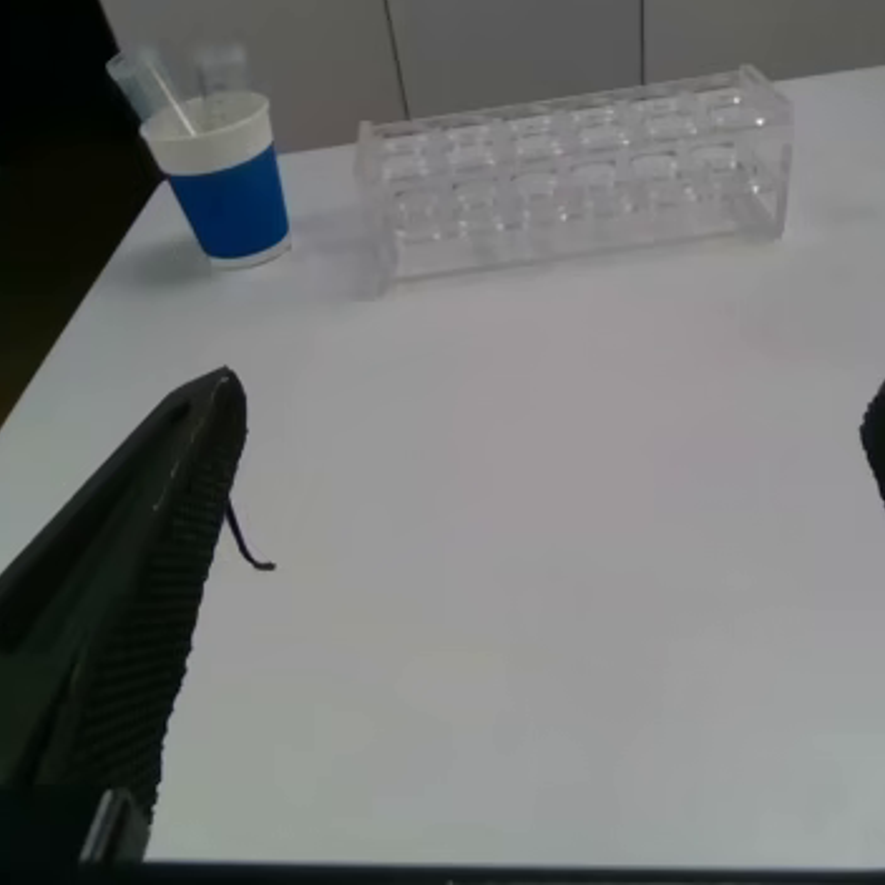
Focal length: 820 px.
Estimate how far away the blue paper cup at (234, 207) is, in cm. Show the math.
Physical size ~ 10.0 cm
Opposite edges: (200, 104), (253, 264)
Size in the image = sqrt((253 - 200)**2 + (264 - 104)**2) = 169 px
Distance from the camera = focal length * physical size / size in the image = 820 * 10.0 / 169 = 48.5 cm
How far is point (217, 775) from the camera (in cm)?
26.7
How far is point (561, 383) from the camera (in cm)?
39.3
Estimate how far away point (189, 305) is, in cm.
50.0
